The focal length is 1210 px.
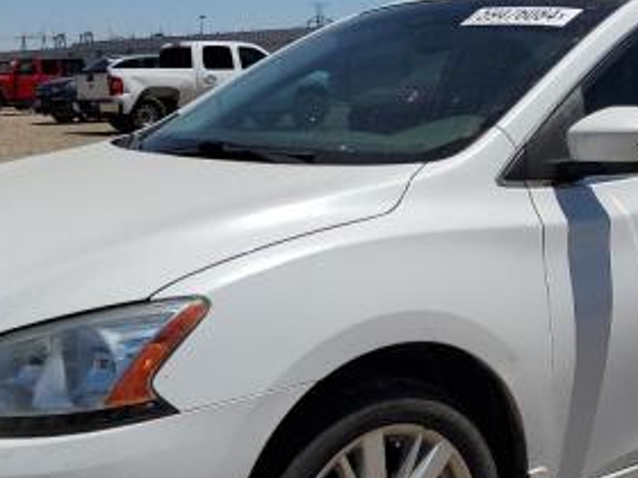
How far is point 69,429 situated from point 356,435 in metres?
0.62

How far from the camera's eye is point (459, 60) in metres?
3.43

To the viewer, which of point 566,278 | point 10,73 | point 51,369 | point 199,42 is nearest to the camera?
point 51,369

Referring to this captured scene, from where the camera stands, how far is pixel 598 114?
114 inches

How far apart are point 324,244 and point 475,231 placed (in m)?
0.41

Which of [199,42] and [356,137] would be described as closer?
[356,137]

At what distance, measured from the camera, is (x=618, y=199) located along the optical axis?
10.1ft

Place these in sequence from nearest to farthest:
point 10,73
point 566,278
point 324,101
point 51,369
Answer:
point 51,369, point 566,278, point 324,101, point 10,73

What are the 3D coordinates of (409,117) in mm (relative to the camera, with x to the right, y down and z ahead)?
(245, -330, 3270)

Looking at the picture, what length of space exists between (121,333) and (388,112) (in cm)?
124

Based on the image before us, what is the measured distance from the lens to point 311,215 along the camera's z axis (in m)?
2.67

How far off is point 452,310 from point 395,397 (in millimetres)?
238

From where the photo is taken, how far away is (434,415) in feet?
8.87

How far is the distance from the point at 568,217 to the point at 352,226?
2.03 ft

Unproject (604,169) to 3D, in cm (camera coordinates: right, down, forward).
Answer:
(73, -18, 303)

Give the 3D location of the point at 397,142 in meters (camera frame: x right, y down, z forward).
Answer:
(0.20, -0.25, 3.12)

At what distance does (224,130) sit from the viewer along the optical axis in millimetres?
3641

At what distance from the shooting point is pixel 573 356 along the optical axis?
9.59 ft

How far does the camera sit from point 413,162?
2.94 m

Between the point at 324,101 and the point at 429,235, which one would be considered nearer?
the point at 429,235

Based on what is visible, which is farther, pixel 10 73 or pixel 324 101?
pixel 10 73

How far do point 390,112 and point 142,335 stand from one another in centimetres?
122

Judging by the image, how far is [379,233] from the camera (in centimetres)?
268
